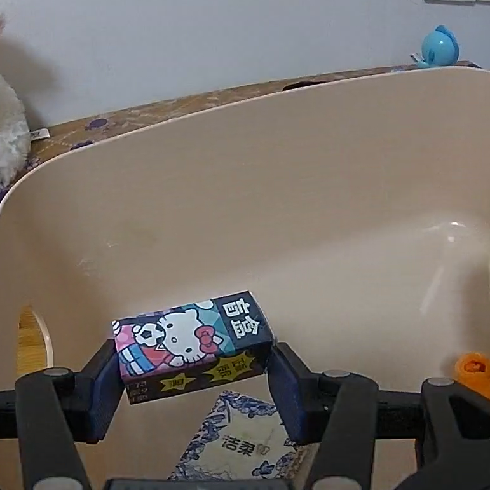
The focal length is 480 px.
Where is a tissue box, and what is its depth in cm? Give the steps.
Position in the image: (196, 346)
Edges: (185, 304), (204, 388)
Size in the image = √((204 - 185)² + (388 - 304)²) = 86 px
Real size ≈ 2.7 cm
Depth = focal length × real size / size in the image = 480 × 2.7 / 86 = 15.1 cm
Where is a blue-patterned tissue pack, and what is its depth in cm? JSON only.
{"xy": [241, 440], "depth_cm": 19.4}
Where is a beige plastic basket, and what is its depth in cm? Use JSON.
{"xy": [358, 203], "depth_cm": 28.4}
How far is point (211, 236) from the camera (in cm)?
27.3
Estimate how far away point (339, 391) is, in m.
0.094
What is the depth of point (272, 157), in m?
0.255
